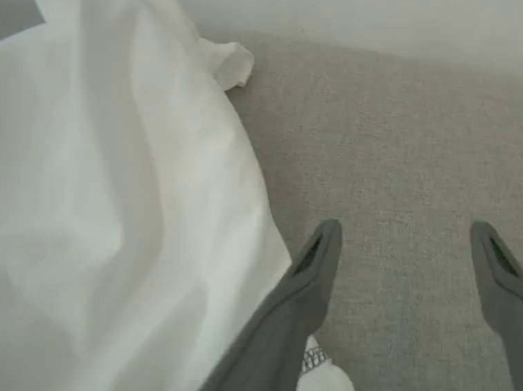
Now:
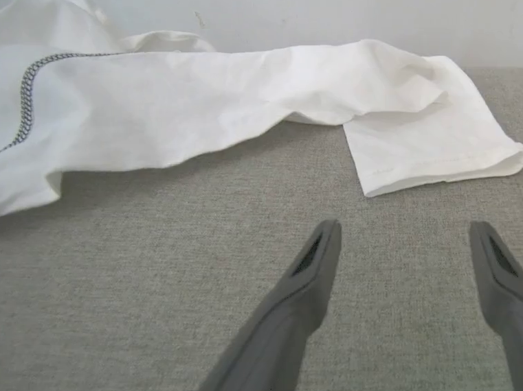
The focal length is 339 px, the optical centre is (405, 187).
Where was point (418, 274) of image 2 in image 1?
[420, 372]
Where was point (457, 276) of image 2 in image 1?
[456, 376]
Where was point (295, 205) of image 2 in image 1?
hidden
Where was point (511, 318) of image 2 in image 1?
on the gripper
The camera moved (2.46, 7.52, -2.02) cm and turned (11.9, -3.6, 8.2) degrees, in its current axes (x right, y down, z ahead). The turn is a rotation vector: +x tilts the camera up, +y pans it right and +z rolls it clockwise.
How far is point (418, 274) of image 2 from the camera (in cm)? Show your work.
Match in image 1: (420, 372)
Lens distortion: small
Without the rotation = (420, 372) rotated by (-11.9, 3.6, -8.2) degrees = (482, 472)
Shift in y = 472 - 274 = 198 px
Pixels from centre = 472 - 187 = 285 px
Depth = (focal length · move down - pixels from centre · move ahead) / shift = (339 · 7.52 - 285 · (-2.02)) / 198 = (2549.28 - (-575.7)) / 198 = 3124.98 / 198 = 15.8 cm
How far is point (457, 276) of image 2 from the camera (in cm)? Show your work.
Match in image 1: (456, 376)
Lens distortion: small
Without the rotation = (456, 376) rotated by (-11.9, 3.6, -8.2) degrees = (525, 473)
Shift in y = 473 - 276 = 197 px
Pixels from centre = 473 - 187 = 286 px
Depth = (focal length · move down - pixels from centre · move ahead) / shift = (339 · 7.52 - 286 · (-2.02)) / 197 = (2549.28 - (-577.72)) / 197 = 3127 / 197 = 15.9 cm
